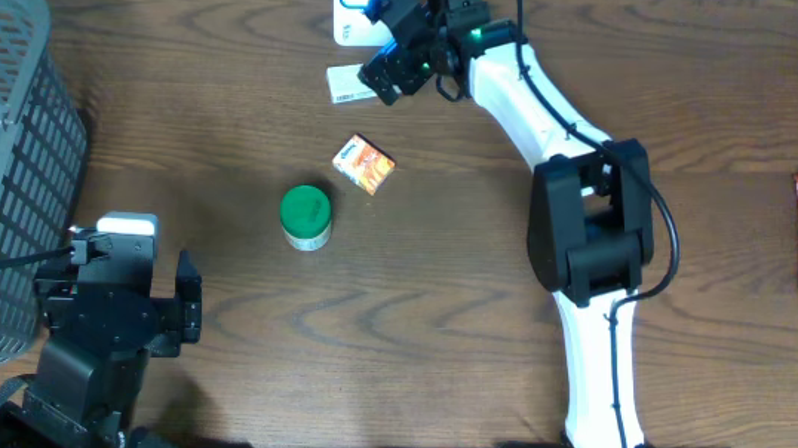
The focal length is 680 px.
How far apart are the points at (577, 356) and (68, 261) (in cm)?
46.7
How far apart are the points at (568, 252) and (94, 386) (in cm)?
39.1
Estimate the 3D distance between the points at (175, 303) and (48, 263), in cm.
10.8
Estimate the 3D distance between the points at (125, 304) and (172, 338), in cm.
12.8
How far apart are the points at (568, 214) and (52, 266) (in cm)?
42.2
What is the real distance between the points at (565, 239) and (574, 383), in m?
0.183
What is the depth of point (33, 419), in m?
0.437
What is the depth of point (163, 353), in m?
0.570
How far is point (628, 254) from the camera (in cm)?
58.5
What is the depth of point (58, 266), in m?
0.542
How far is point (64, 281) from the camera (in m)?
0.530
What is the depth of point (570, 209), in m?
0.561
